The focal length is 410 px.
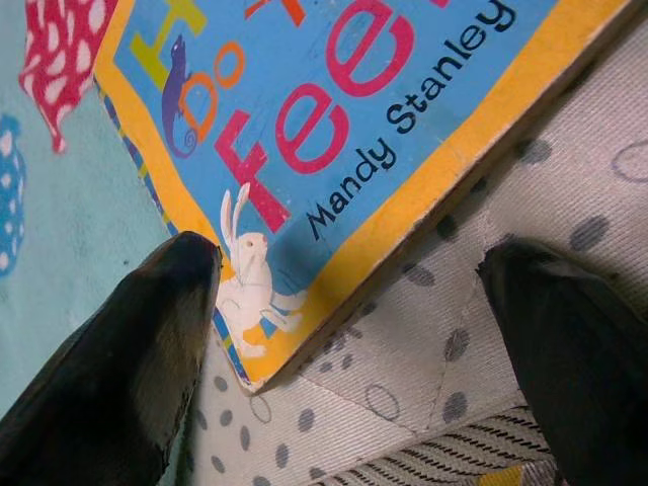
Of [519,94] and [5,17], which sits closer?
[519,94]

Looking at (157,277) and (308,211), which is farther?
(308,211)

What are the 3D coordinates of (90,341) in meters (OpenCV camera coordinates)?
(-0.035, 0.015, 0.061)

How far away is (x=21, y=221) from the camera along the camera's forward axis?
0.822 feet

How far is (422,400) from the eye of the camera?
4.06 inches

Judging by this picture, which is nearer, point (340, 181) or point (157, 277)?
point (157, 277)

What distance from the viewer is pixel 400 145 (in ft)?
0.305

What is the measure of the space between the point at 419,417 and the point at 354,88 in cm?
8.5

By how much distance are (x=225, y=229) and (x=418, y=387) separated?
0.244ft

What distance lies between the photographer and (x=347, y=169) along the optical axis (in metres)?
0.102

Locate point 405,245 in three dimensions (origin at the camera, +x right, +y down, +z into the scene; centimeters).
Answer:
(2.0, 0.1, 9.7)

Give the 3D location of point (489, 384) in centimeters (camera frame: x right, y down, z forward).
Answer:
(3.9, 3.3, 9.3)

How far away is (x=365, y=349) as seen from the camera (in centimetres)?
11.4

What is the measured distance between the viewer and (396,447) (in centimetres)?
10.7

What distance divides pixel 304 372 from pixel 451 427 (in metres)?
0.047

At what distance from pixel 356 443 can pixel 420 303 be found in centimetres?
4.5

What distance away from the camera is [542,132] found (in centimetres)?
8.8

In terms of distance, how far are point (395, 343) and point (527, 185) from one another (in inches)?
2.02

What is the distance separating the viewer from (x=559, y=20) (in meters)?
0.074

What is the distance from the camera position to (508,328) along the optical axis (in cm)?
8.6

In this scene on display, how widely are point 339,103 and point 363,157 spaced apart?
1.6cm

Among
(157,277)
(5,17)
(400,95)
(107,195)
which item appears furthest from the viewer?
(5,17)

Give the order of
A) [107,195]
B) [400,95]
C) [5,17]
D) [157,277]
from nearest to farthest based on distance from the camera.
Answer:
1. [157,277]
2. [400,95]
3. [107,195]
4. [5,17]
